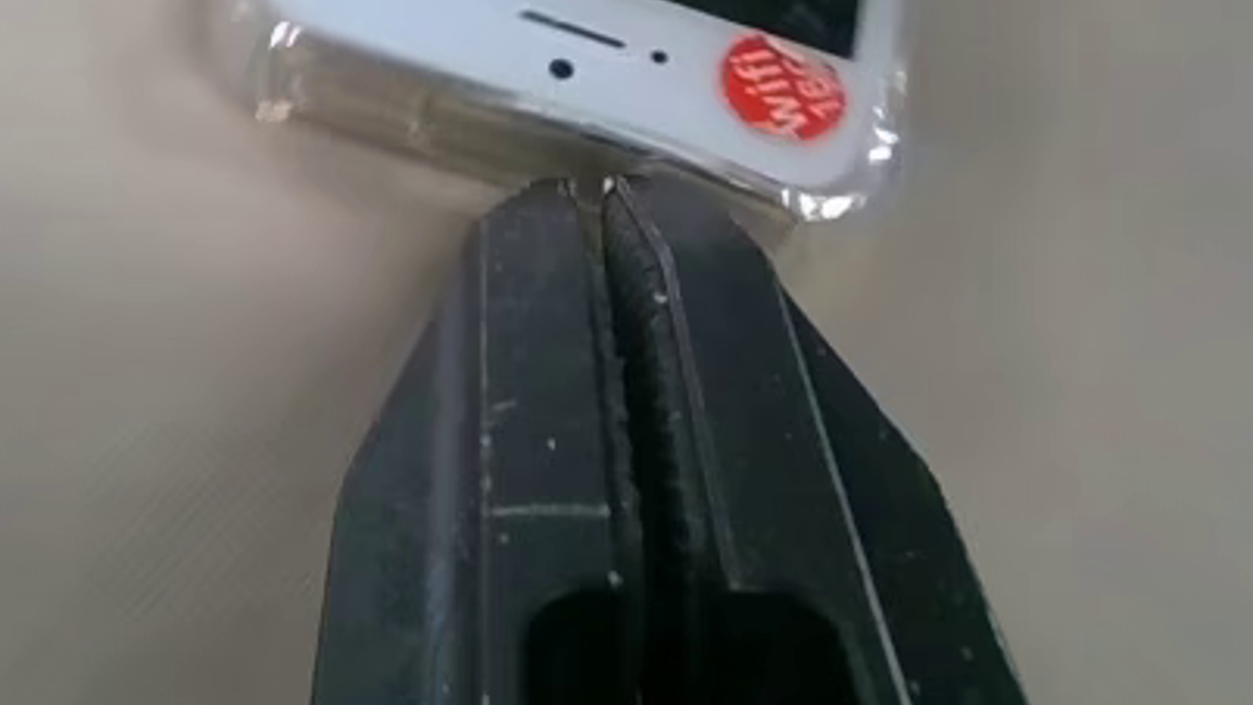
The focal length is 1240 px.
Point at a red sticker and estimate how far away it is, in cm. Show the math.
Pixel: (787, 95)
Edges: (724, 65), (840, 119)
Span in the image = sqrt((840 - 724)^2 + (119 - 65)^2) = 128 px
Real span ≈ 1.1 cm
Depth = focal length * real span / span in the image = 1240 * 1.1 / 128 = 10.7 cm
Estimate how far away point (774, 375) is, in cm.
6.7
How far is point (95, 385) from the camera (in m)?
0.094
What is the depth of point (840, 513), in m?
0.061
